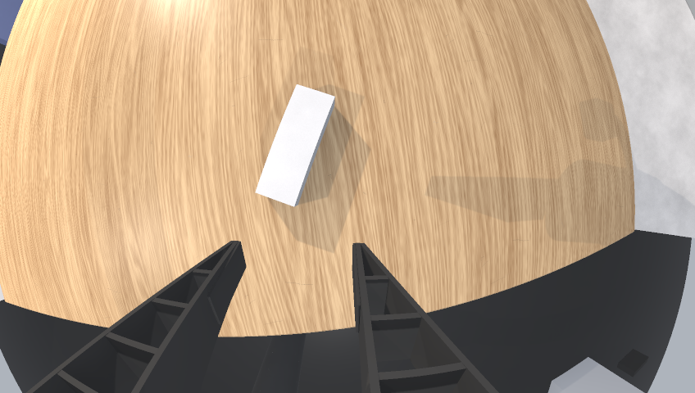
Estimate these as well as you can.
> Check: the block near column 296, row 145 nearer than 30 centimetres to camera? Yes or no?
yes
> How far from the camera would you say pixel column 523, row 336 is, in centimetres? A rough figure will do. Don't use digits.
one hundred eleven centimetres
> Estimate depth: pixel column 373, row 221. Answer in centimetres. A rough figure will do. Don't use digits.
twenty-one centimetres
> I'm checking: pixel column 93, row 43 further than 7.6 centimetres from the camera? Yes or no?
yes
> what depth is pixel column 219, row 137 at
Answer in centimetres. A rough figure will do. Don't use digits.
twenty centimetres
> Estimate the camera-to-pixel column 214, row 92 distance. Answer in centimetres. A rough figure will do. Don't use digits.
twenty centimetres
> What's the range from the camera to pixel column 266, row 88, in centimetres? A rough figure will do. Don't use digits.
twenty centimetres
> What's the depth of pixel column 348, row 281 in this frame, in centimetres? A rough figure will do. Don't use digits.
twenty-one centimetres
